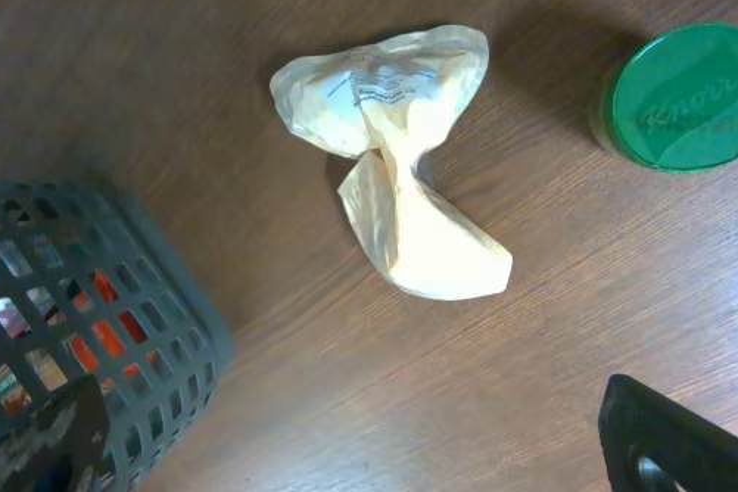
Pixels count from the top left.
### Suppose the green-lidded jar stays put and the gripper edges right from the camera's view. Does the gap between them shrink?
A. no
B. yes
B

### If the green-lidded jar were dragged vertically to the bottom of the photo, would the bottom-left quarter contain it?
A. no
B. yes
A

